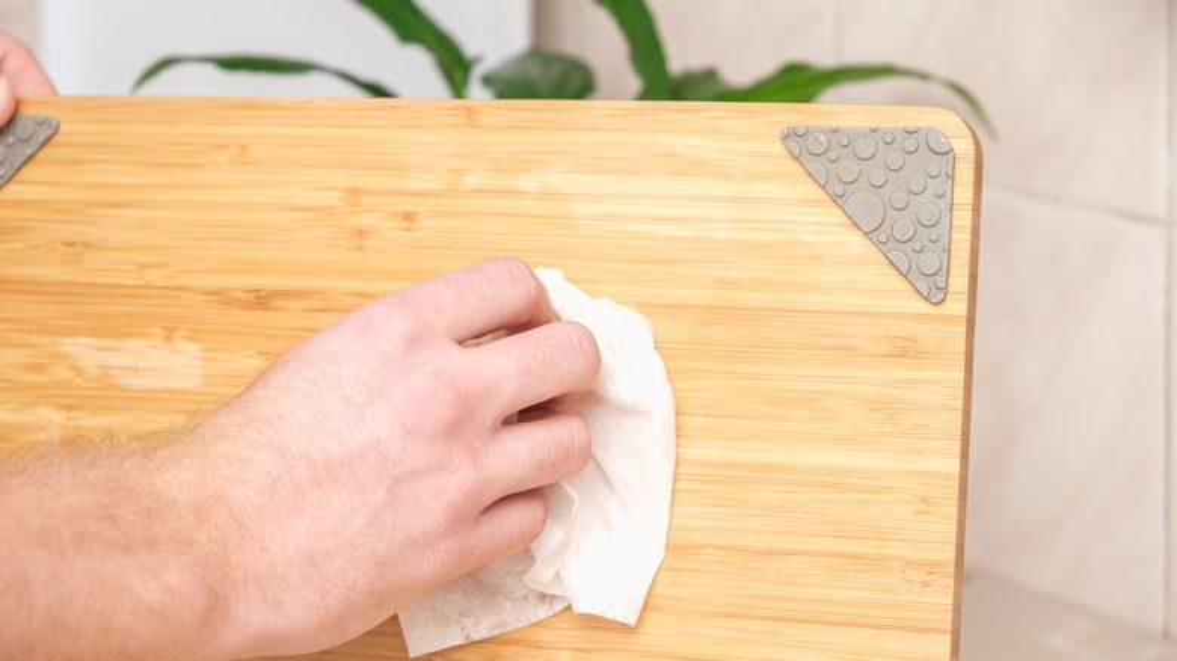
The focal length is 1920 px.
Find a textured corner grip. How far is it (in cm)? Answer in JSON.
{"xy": [888, 190], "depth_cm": 59.5}
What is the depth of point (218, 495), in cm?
54.8
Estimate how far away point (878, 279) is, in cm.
59.3
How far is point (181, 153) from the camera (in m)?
0.655
